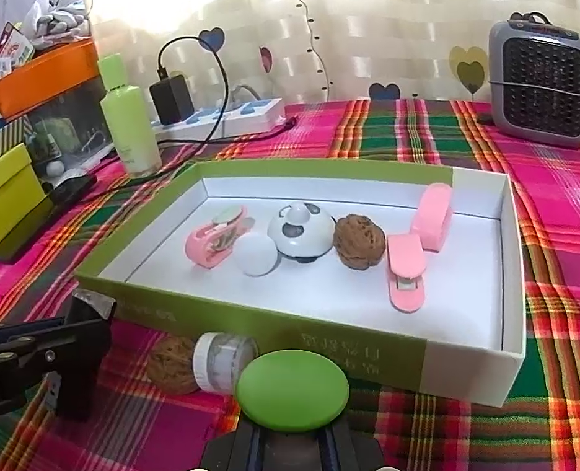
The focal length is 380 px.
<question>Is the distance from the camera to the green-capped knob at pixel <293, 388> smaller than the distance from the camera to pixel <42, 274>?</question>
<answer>Yes.</answer>
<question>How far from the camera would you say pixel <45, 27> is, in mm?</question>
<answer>Roughly 471 millimetres.</answer>
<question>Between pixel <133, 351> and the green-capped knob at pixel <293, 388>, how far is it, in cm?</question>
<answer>About 13.1 centimetres.</answer>
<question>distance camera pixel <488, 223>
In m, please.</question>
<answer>Looks like 0.231 metres.</answer>
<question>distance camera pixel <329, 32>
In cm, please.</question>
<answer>About 51.0 centimetres.</answer>
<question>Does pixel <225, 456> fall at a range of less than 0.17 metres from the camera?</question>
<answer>Yes.</answer>
